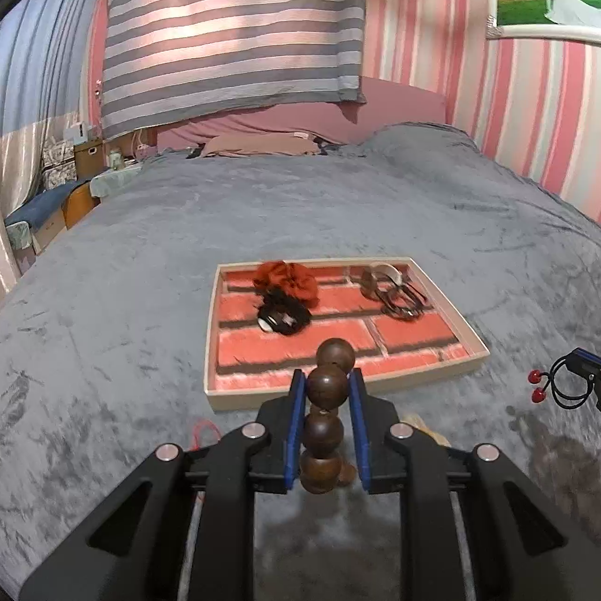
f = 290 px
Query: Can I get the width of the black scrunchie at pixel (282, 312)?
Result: 6.2cm
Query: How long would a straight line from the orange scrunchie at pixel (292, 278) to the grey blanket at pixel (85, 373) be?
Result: 32.6cm
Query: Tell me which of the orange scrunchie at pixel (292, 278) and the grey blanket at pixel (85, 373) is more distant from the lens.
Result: the orange scrunchie
